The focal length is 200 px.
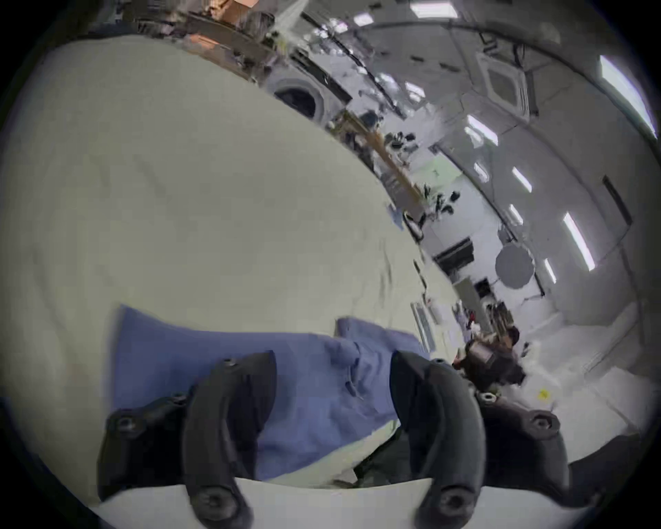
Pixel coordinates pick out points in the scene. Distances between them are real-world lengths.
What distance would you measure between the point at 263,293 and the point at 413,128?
7430mm

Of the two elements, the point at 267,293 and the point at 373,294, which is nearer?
the point at 267,293

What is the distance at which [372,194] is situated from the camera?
841mm

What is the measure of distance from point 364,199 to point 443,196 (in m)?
4.004

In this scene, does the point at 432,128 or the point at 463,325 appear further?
the point at 432,128

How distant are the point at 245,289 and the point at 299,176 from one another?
30.1cm

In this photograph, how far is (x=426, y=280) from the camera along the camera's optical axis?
2.617ft

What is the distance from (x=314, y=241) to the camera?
0.316 meters

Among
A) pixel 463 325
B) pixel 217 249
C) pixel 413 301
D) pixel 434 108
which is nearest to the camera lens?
pixel 217 249

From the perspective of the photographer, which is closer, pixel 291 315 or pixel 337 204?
pixel 291 315

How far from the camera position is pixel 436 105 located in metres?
4.609

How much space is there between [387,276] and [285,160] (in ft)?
1.209

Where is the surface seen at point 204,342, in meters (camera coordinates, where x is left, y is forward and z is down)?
(0.099, 0.126, 0.061)

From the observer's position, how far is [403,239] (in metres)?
0.854

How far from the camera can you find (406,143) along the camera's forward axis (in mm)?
3745

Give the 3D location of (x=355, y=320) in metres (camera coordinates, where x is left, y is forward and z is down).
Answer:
(-0.036, 0.282, 0.082)

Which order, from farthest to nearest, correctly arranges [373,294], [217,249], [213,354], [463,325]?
[463,325] → [373,294] → [217,249] → [213,354]

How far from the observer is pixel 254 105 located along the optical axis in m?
0.434

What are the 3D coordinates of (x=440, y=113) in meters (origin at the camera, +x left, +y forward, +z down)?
(-3.720, 4.638, -5.136)

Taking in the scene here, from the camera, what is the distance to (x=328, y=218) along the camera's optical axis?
394 millimetres

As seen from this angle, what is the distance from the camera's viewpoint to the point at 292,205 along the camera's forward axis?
0.318m

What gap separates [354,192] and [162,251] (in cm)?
60.9

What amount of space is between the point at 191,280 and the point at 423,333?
0.525m
